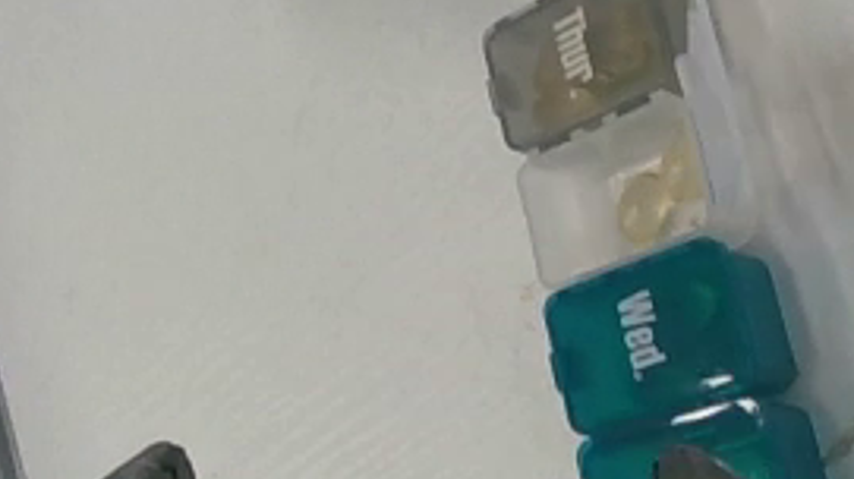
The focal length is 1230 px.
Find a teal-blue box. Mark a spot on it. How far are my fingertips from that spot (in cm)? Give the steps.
Where the fingertips would meet: at (424, 472), depth ≈ 14.9 cm
Teal-blue box: at (666, 335), depth ≈ 22.1 cm
Ahead = object depth - fingertip depth = 22.1 - 14.9 = 7.2 cm
Right of the fingertips ≈ 4.3 cm
Down from the fingertips ≈ -1.6 cm
Straight-line distance = sqrt(ahead^2 + right^2 + down^2) = sqrt(7.2^2 + 4.3^2 + (-1.6)^2) = 8.5 cm
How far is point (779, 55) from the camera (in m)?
0.235
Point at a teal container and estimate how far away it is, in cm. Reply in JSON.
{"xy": [764, 442], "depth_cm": 20.9}
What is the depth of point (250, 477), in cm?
31.8
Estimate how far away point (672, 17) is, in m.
0.229
